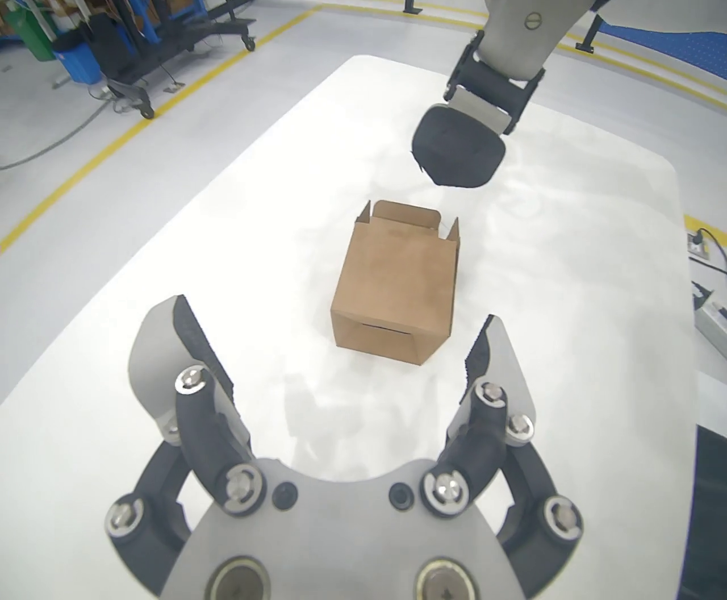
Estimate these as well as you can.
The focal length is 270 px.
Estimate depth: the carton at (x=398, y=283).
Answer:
Approx. 19.3 centimetres.
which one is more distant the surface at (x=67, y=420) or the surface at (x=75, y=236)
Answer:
The surface at (x=75, y=236).
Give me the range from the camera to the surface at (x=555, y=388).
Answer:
Approx. 23.9 centimetres.
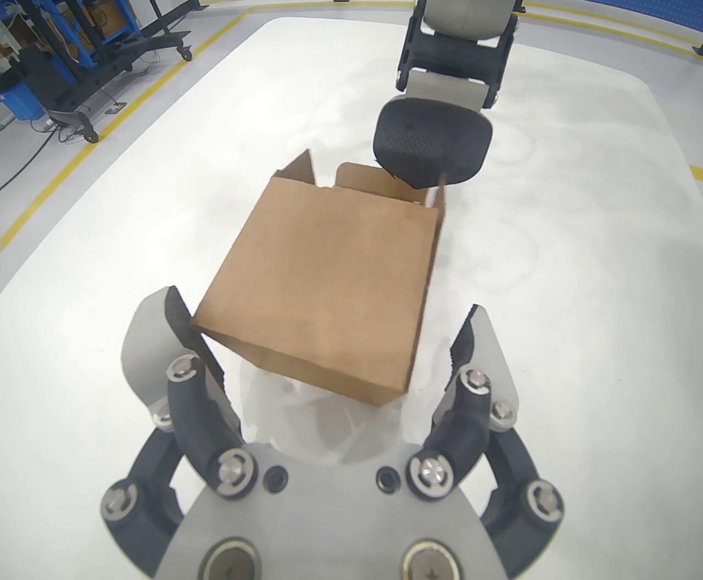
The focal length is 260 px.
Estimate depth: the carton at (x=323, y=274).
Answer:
Approx. 9.6 centimetres.
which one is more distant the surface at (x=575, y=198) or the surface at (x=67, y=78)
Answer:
The surface at (x=67, y=78).
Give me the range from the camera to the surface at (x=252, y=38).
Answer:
Approx. 38.8 centimetres.
